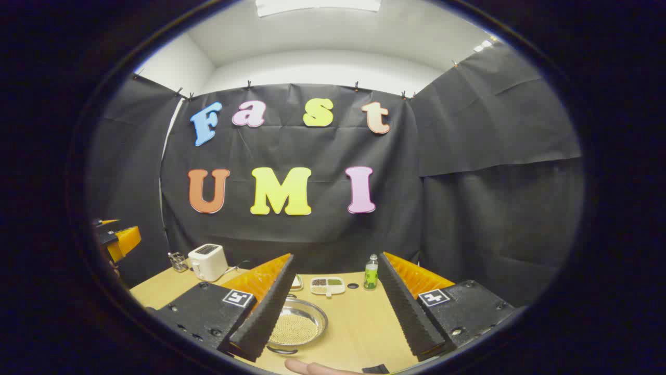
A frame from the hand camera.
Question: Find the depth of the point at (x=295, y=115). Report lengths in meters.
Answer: 1.014 meters

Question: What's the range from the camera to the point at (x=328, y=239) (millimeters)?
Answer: 948 millimeters

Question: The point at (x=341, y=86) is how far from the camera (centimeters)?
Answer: 107.8 centimeters

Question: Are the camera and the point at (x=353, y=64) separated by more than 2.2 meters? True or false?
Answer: false

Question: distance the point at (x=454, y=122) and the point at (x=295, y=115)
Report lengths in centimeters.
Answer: 99.6 centimeters

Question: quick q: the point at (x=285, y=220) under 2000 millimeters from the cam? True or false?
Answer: true

